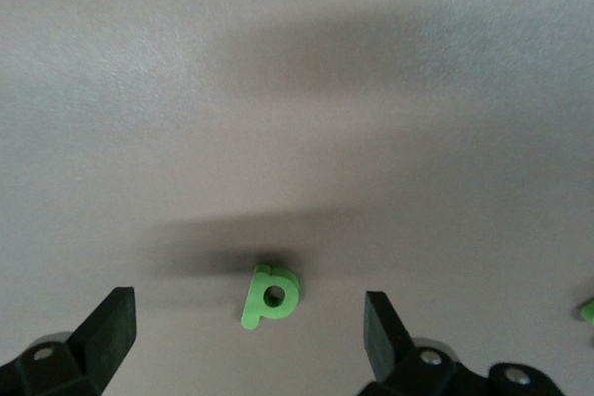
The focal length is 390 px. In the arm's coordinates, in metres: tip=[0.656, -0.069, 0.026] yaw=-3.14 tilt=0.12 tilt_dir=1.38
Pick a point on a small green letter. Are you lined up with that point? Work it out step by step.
Small green letter: pixel (266, 303)
Spot straight below the gripper: (254, 281)
Error right in the picture: about 0.005 m
Error up in the picture: about -0.013 m
Picture right, in the arm's axes = (cos(yaw), sin(yaw)) = (cos(-3.14), sin(-3.14)) = (-1.000, -0.002)
Picture up, in the arm's axes = (-sin(yaw), cos(yaw)) = (0.002, -1.000)
Move = error right * picture right + error up * picture up = 0.005 * (-1.000, -0.002) + (-0.013) * (0.002, -1.000) = (-0.005, 0.013) m
New position = tip + move = (0.656, -0.069) + (-0.005, 0.013) = (0.651, -0.056) m
Length of the move = sqrt((-0.005)^2 + 0.013^2) = 0.014 m
Lined up (within 0.02 m)? 0.014 < 0.02, so yes
